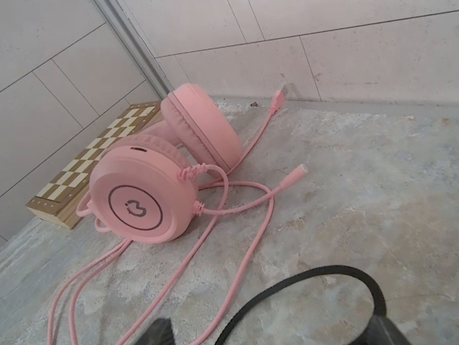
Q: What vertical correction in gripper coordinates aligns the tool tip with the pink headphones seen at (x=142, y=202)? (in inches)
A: 3.1 in down
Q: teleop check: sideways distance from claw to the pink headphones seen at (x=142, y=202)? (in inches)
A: 4.4 in to the left
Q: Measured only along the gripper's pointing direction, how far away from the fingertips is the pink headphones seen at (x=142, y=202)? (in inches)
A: about 7.0 in
